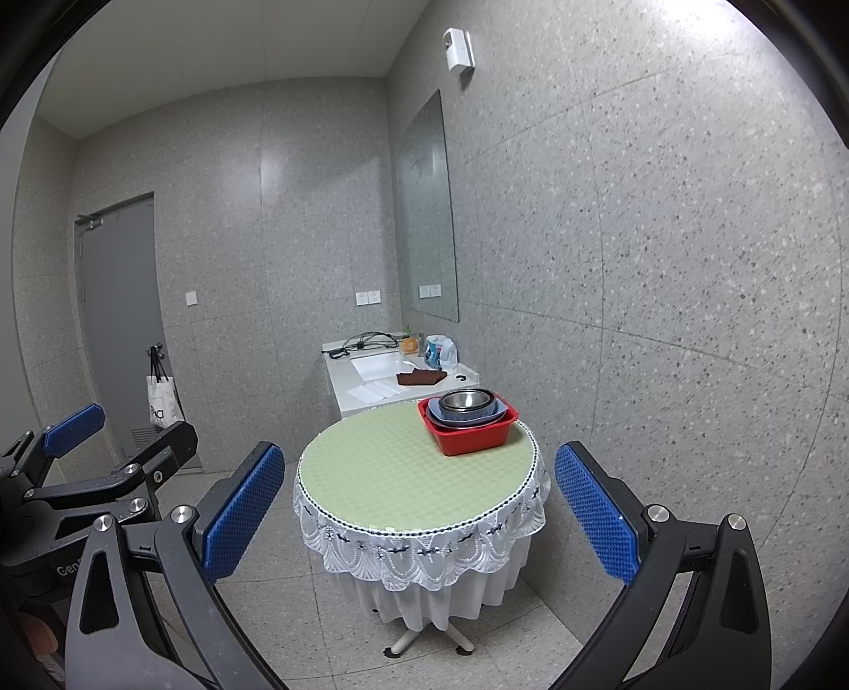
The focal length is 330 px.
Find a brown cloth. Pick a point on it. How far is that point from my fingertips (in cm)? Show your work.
Where the fingertips would meet: at (419, 438), depth ≈ 12.9 cm
Brown cloth: at (419, 377), depth ≈ 148.3 cm
Forward = object depth - fingertip depth = 148.3 - 12.9 = 135.4 cm
Right of the fingertips ≈ 1.4 cm
Down from the fingertips ≈ 9.1 cm
Distance = sqrt(forward^2 + right^2 + down^2) = sqrt(135.4^2 + 1.4^2 + 9.1^2) = 135.7 cm
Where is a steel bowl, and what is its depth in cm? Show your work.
Position in the image: (467, 403)
Opposite edges: (439, 408), (496, 401)
Size in the image = sqrt((496 - 439)^2 + (408 - 401)^2) = 57 px
Actual size ≈ 13.7 cm
Distance = focal length * actual size / size in the image = 330 * 13.7 / 57 = 79.3 cm
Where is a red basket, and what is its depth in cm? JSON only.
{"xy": [461, 441], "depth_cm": 71.7}
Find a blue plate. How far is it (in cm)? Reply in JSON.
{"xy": [434, 411], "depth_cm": 78.7}
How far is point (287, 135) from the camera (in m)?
1.823
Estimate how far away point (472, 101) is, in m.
1.004
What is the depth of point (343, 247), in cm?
215.3
